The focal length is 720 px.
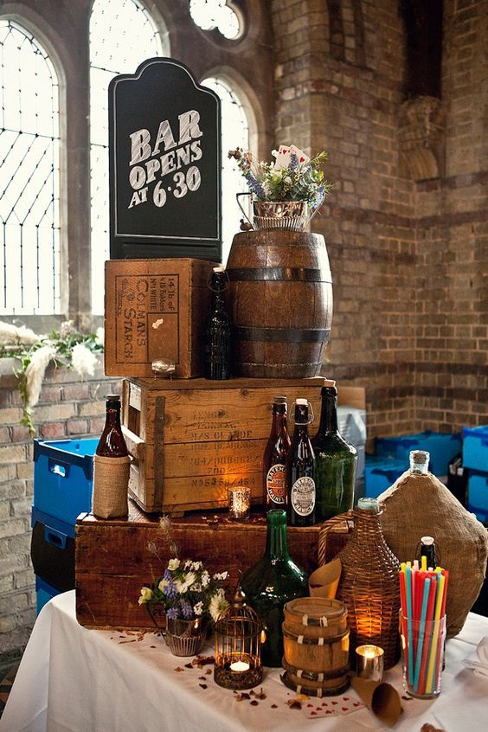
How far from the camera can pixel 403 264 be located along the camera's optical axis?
5.73 metres

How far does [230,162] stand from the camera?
191 inches

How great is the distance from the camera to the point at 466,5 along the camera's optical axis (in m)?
5.40

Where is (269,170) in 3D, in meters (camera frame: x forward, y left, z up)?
(1.91, -0.07, 0.51)

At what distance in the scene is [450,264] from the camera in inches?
221

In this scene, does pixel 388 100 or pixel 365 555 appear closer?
pixel 365 555

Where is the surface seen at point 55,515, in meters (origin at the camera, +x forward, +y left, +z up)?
(2.83, 0.74, -0.58)

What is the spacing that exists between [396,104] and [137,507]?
4.62m

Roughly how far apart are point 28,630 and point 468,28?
5.06m

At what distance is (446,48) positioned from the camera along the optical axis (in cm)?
557

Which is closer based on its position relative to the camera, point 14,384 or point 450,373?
point 14,384

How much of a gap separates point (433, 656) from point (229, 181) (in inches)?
163

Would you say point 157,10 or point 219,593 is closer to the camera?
point 219,593

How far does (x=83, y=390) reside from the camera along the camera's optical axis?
3.85 metres

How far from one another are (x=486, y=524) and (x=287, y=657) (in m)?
3.13

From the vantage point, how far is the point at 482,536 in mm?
1577

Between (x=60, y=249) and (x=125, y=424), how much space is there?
8.11ft

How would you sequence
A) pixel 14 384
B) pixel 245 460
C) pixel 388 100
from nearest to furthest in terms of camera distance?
pixel 245 460 < pixel 14 384 < pixel 388 100

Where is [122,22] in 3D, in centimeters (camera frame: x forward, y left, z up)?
(446, 75, 212)

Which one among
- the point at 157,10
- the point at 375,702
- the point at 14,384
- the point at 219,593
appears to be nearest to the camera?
the point at 375,702

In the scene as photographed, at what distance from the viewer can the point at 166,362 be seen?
5.97ft

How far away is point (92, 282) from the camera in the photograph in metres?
4.34

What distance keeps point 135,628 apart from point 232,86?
427cm
